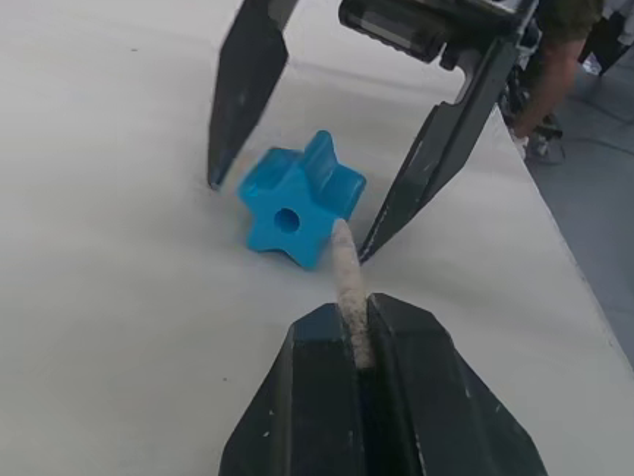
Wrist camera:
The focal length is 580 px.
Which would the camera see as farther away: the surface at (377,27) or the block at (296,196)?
surface at (377,27)
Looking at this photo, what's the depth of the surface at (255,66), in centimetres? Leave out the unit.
16.6
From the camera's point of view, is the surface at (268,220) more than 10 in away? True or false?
false
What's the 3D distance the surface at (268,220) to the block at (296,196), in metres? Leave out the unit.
0.011
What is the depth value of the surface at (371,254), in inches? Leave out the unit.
6.7
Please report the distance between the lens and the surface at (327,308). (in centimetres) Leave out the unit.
8.9
